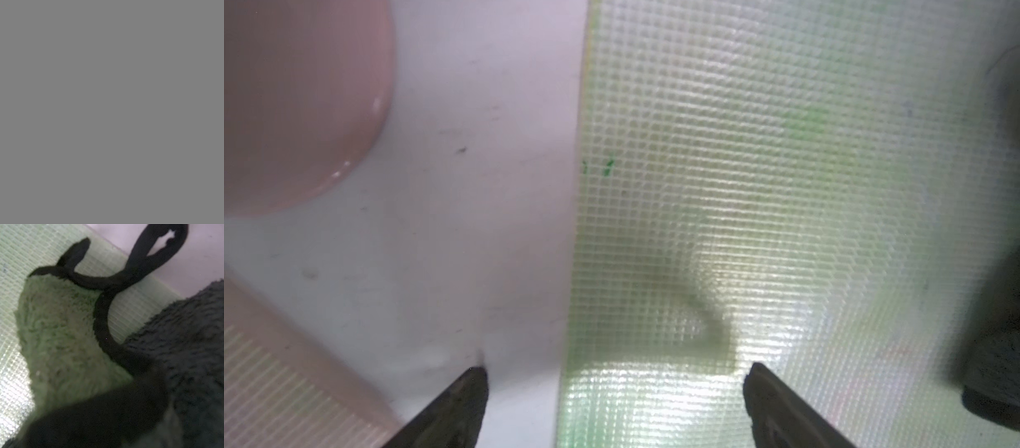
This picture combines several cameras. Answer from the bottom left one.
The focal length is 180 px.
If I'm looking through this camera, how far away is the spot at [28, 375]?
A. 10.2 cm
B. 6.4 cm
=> A. 10.2 cm
